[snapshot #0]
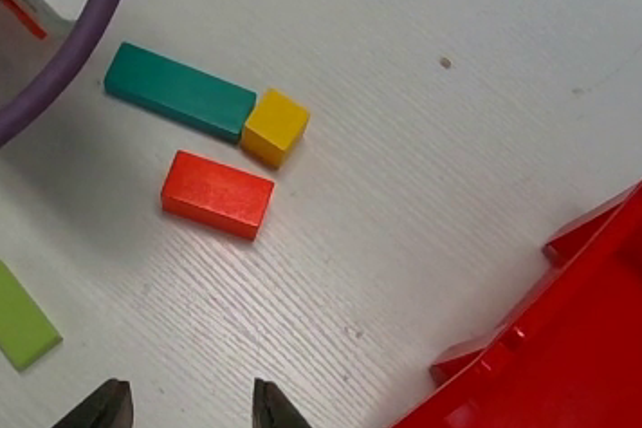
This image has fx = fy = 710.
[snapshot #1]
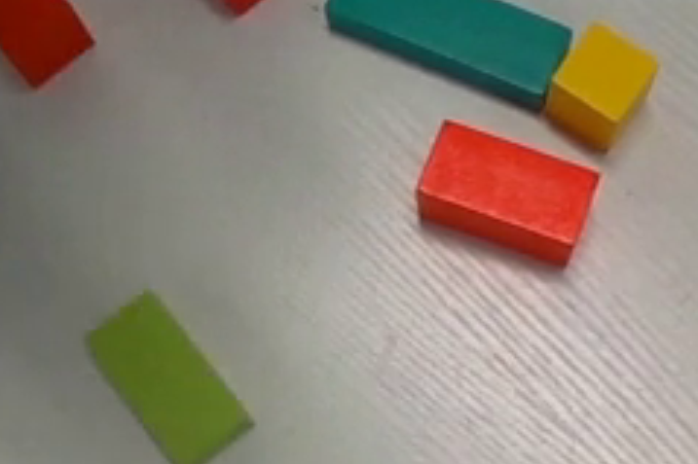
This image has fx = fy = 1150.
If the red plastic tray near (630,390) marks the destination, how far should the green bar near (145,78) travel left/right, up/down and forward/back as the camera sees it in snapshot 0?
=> 0.244 meters to the right / 0.158 meters down / 0.009 meters back
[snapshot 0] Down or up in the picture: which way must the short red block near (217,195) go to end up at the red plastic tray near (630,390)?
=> Down
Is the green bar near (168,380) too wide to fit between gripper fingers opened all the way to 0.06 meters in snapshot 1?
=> No
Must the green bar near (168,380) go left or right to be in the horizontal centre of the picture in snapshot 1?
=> Right
